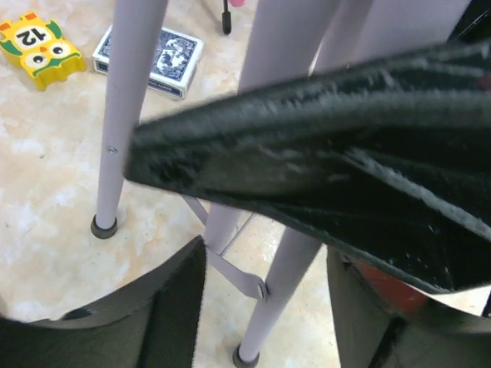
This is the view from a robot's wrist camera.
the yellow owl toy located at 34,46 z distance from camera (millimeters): 323
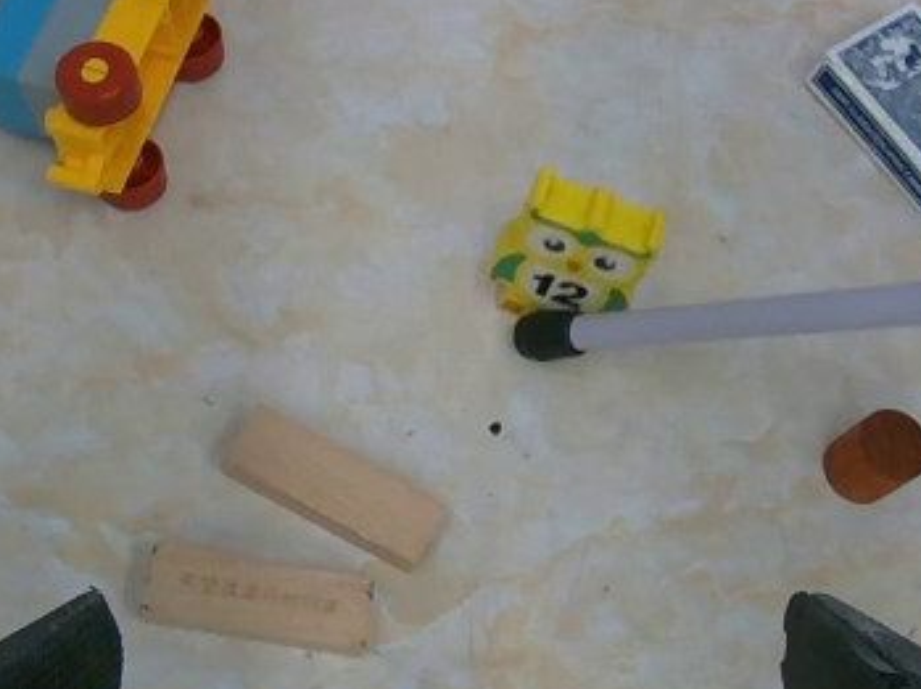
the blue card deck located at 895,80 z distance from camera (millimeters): 504
